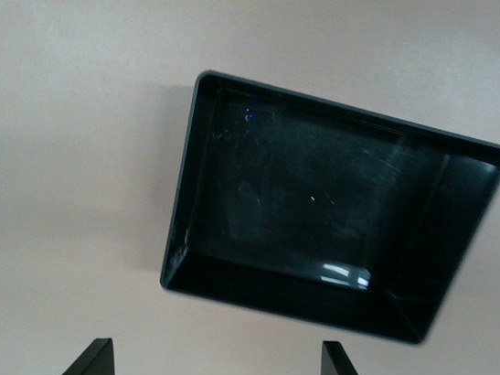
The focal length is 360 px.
Q1. Estimate how much forward motion is left before the fingertips draw level with the black open-top box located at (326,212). Roughly is fine.
A1. 316 millimeters.

Q2. How far left or right should I steer the arm to line up with the black open-top box? Roughly is fine.
A2. 124 millimeters right.

Q3. How far up or down in the gripper frame must the TCP shift to be aligned with the black open-top box? Roughly is fine.
A3. 34 millimeters up.

